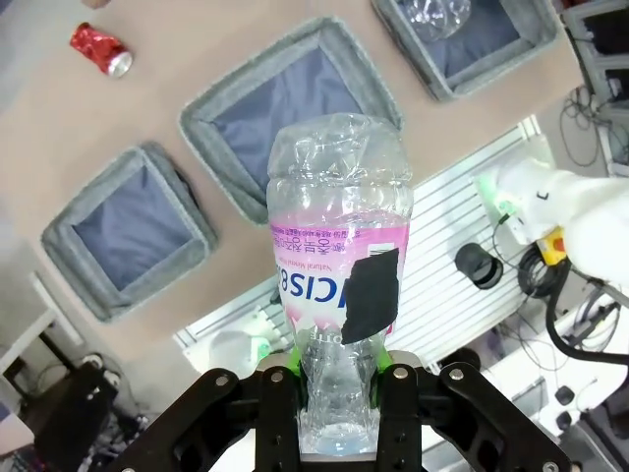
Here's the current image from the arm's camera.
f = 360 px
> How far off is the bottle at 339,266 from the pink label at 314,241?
0.4in.
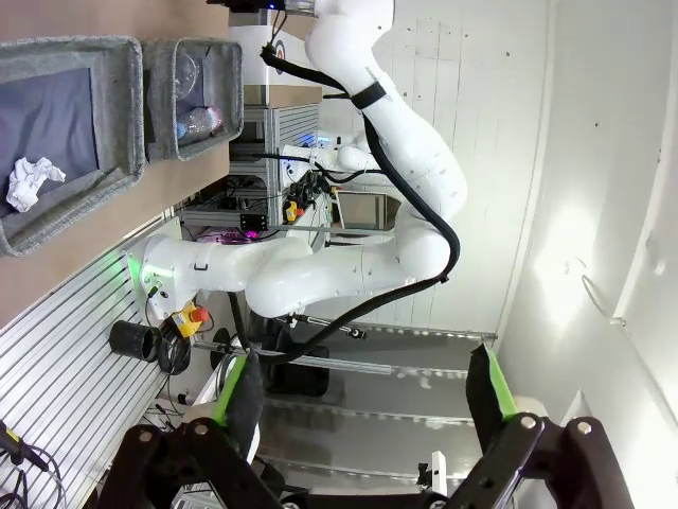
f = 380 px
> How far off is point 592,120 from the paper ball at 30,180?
114.0in.
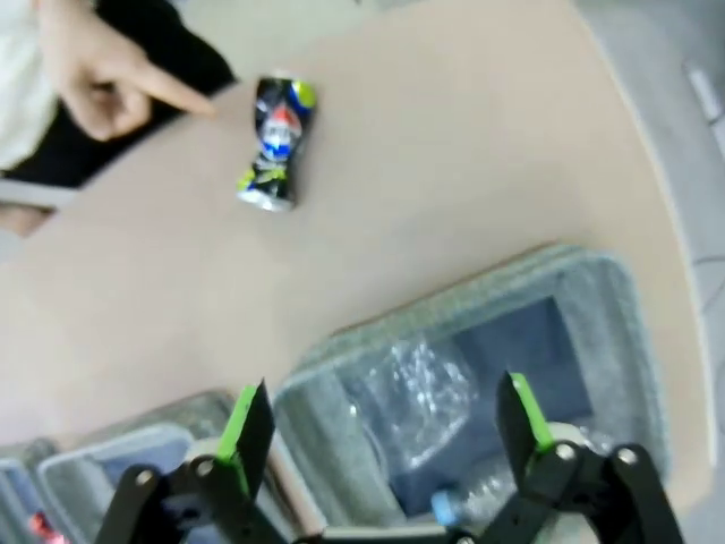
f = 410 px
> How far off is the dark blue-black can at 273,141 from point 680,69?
56.6in.
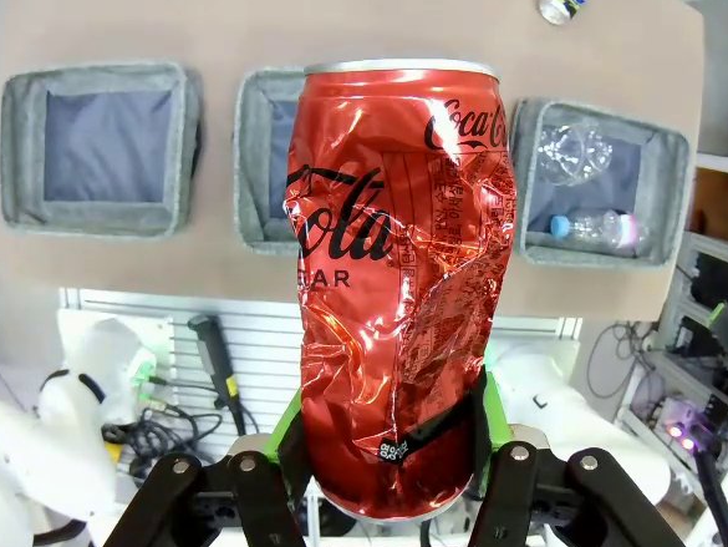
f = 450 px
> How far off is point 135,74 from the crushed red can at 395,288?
22.2in.
